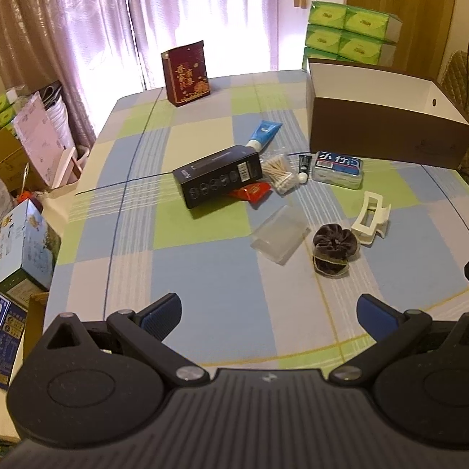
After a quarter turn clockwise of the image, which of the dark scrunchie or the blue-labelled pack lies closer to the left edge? the dark scrunchie
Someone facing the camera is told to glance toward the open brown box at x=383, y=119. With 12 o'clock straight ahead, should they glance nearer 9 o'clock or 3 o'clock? 9 o'clock
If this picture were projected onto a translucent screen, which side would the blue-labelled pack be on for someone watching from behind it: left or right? left
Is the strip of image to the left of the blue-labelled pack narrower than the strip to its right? no
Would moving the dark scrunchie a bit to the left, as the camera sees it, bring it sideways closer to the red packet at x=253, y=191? yes
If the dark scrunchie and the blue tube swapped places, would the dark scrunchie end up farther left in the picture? yes
